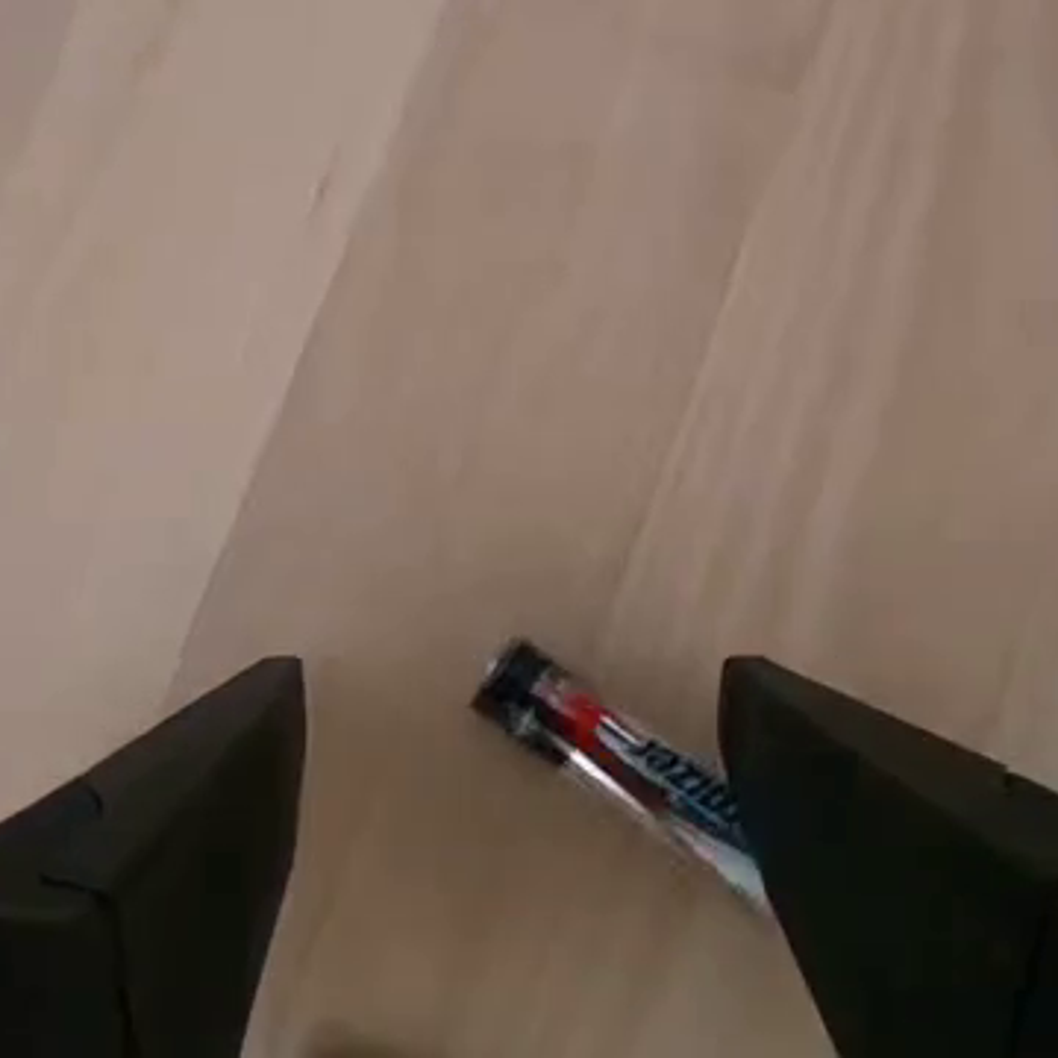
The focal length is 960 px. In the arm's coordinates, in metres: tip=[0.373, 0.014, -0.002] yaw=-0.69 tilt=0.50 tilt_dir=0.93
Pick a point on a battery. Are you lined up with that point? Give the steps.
Battery: at (627, 771)
Going straight down, the gripper lands at: (527, 704)
Gap right in the image ≈ 0.013 m
Gap up in the image ≈ -0.008 m
Image right, in the arm's axes = (cos(yaw), sin(yaw)) = (cos(-0.69), sin(-0.69)) = (0.771, -0.637)
Image up, in the arm's axes = (-sin(yaw), cos(yaw)) = (0.637, 0.771)
Move = gap right × image right + gap up × image up = 0.013 × (0.771, -0.637) + (-0.008) × (0.637, 0.771) = (0.005, -0.014) m
Goal = tip + move = (0.373, 0.014) + (0.005, -0.014) = (0.378, 0.000) m
Distance to move = √(0.005² + (-0.014)²) = 0.015 m
Lined up (within 0.02 m)? 0.015 < 0.02, so yes
